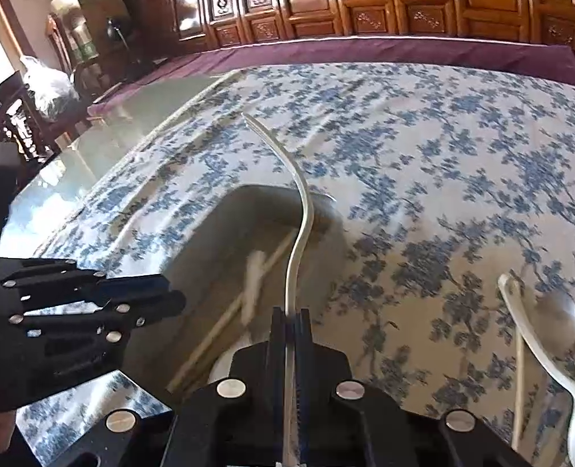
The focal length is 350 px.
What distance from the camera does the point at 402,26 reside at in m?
1.073

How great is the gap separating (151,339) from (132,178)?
1.176ft

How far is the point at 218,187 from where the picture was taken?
17.89 inches

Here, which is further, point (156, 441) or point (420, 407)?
point (420, 407)

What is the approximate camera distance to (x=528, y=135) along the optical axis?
0.371 metres

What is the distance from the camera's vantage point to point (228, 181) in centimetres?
45.7

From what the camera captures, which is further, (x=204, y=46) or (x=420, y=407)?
(x=204, y=46)

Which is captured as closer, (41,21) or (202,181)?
(202,181)

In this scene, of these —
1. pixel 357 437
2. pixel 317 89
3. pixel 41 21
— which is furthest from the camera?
pixel 41 21

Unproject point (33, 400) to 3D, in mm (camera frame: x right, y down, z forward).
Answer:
(-112, 74, 112)

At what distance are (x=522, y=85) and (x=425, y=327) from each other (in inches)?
19.07

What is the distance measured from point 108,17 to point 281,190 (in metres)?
1.997

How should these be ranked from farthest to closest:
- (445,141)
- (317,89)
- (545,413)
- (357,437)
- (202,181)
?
(317,89) → (202,181) → (445,141) → (545,413) → (357,437)

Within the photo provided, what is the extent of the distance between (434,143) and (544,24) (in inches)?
37.44

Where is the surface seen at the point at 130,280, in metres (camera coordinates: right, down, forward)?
(-0.105, 0.031, 0.218)

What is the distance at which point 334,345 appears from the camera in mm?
262

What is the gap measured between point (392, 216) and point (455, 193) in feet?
0.246

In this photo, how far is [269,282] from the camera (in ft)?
1.041

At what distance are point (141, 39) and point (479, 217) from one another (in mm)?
2031

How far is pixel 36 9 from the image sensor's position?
143.9 cm

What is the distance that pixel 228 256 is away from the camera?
35.4 cm

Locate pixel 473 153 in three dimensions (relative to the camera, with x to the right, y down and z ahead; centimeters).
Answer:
(22.2, -9.5, 37.2)

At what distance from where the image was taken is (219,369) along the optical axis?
268 mm
